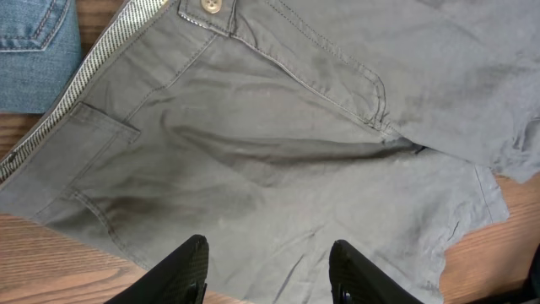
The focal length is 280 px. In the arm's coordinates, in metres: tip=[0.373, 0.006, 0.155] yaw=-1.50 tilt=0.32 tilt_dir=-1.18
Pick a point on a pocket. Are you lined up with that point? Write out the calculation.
Pocket: at (87, 131)
Where the gripper would land: (213, 128)
Error right in the image ≈ -0.098 m
Error up in the image ≈ 0.006 m
Image right, in the arm's axes = (cos(yaw), sin(yaw)) = (cos(-1.50), sin(-1.50)) = (0.071, -0.997)
Image up, in the arm's axes = (-sin(yaw), cos(yaw)) = (0.997, 0.071)
Move = error right · image right + error up · image up = -0.098 · (0.071, -0.997) + 0.006 · (0.997, 0.071) = (-0.001, 0.098) m
New position = tip + move = (0.373, 0.006) + (-0.001, 0.098) = (0.372, 0.104) m
Distance to move = √((-0.001)² + 0.098²) = 0.098 m
Lined up (within 0.02 m)? 0.098 ≥ 0.02, so no
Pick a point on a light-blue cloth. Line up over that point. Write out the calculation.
Light-blue cloth: at (40, 38)
Where the gripper would land: (213, 128)
Error right in the image ≈ -0.102 m
Error up in the image ≈ 0.071 m
Image right, in the arm's axes = (cos(yaw), sin(yaw)) = (cos(-1.50), sin(-1.50)) = (0.071, -0.997)
Image up, in the arm's axes = (-sin(yaw), cos(yaw)) = (0.997, 0.071)
Move = error right · image right + error up · image up = -0.102 · (0.071, -0.997) + 0.071 · (0.997, 0.071) = (0.064, 0.107) m
New position = tip + move = (0.373, 0.006) + (0.064, 0.107) = (0.437, 0.113) m
Distance to move = √(0.064² + 0.107²) = 0.125 m
Lined up before moving (within 0.02 m)? 0.125 ≥ 0.02, so no
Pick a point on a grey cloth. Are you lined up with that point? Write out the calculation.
Grey cloth: at (239, 136)
Where the gripper would land: (213, 128)
Error right in the image ≈ 0.022 m
Error up in the image ≈ -0.009 m
Image right, in the arm's axes = (cos(yaw), sin(yaw)) = (cos(-1.50), sin(-1.50)) = (0.071, -0.997)
Image up, in the arm's axes = (-sin(yaw), cos(yaw)) = (0.997, 0.071)
Move = error right · image right + error up · image up = 0.022 · (0.071, -0.997) + (-0.009) · (0.997, 0.071) = (-0.007, -0.023) m
New position = tip + move = (0.373, 0.006) + (-0.007, -0.023) = (0.366, -0.017) m
Distance to move = √((-0.007)² + (-0.023)²) = 0.024 m
Lined up (within 0.02 m)? 0.024 ≥ 0.02, so no
